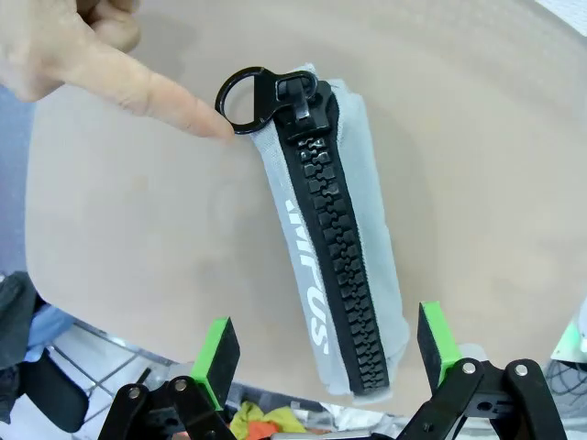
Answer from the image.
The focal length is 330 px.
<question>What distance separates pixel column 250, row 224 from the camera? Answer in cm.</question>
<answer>around 26.0 cm</answer>
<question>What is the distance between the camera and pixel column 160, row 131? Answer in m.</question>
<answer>around 0.245 m</answer>
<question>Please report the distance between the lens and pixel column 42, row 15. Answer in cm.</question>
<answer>around 8.8 cm</answer>
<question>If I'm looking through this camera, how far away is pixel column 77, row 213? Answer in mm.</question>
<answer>around 267 mm</answer>
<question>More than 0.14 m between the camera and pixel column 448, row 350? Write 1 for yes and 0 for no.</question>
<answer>0</answer>
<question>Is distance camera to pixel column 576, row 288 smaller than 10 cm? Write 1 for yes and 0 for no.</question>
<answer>0</answer>
